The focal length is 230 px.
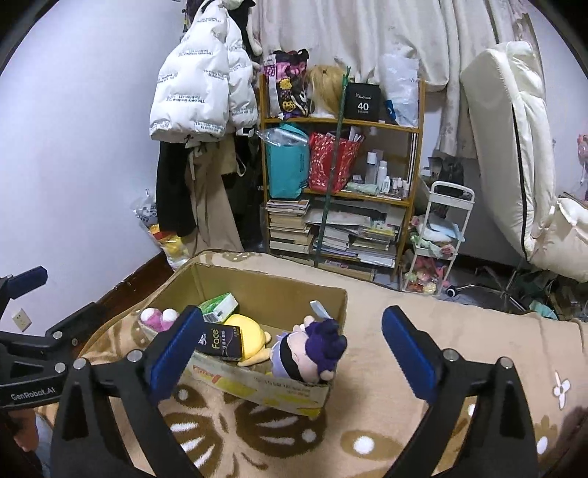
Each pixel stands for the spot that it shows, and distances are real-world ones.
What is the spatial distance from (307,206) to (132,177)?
0.894 m

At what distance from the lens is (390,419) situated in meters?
0.215

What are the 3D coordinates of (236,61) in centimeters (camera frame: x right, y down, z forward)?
(-22.9, -73.7, 67.2)

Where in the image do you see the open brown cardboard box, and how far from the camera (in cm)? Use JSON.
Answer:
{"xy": [265, 290], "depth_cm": 32.4}

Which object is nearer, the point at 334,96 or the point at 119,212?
the point at 334,96

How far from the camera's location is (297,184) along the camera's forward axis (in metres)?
0.974

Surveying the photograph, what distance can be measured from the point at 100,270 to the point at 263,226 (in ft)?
2.979

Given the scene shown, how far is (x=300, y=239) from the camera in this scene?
3.679ft

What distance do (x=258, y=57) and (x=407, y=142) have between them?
0.879m

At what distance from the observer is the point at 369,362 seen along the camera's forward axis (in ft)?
0.986

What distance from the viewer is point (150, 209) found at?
94.0cm

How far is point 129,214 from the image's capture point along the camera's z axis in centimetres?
93.0

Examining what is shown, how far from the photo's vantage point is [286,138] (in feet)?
2.849

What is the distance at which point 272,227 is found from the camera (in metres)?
1.127

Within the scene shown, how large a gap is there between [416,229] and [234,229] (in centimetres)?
85.8

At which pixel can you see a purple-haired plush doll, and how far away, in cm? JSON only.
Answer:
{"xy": [312, 349], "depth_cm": 20.2}

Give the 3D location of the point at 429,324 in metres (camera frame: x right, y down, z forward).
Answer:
(0.259, 0.153, 0.354)

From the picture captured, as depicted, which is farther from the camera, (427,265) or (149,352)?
(427,265)

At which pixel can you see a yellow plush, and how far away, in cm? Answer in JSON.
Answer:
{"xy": [250, 331], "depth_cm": 29.7}

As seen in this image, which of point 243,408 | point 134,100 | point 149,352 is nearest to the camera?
point 149,352
